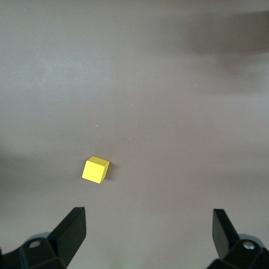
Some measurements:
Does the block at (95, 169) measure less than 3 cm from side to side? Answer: no
